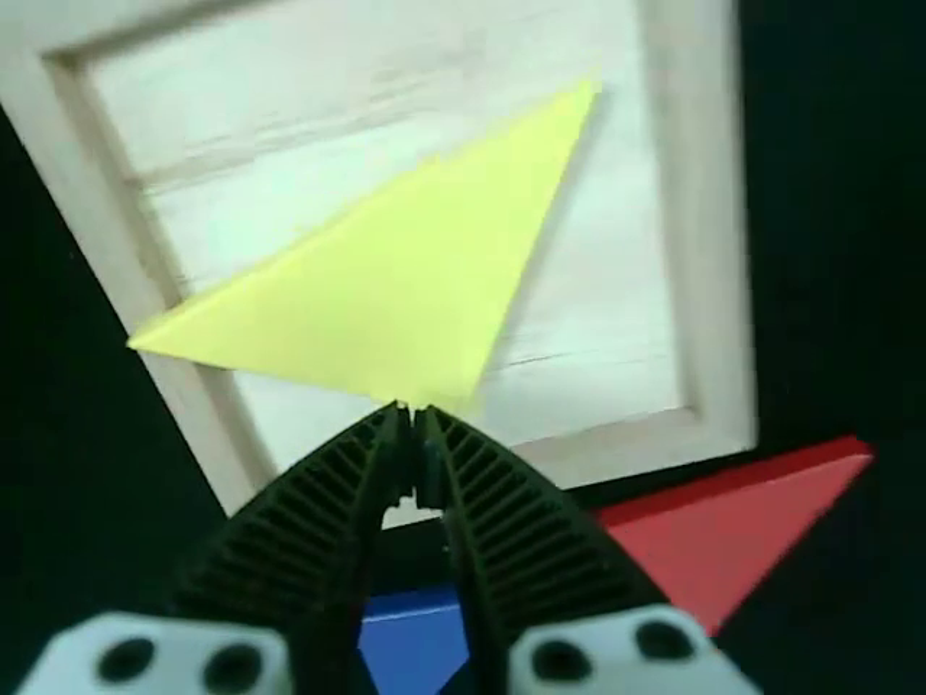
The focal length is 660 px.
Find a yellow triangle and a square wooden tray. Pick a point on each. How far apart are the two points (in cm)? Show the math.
Yellow triangle: pixel (384, 277), depth: about 13.4 cm
Square wooden tray: pixel (709, 259), depth: about 13.0 cm
Gap in the image plane: about 6.5 cm
Depth gap = 13.4 - 13.0 = 0.4 cm
Straight-line distance = sqrt(gap in the image plane^2 + depth gap^2) = sqrt(6.5^2 + 0.4^2) = 6.5 cm
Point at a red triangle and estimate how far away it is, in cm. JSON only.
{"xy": [724, 527], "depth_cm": 16.1}
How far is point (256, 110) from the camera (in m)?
0.120
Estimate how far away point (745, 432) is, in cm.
14.6
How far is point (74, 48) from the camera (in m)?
0.113
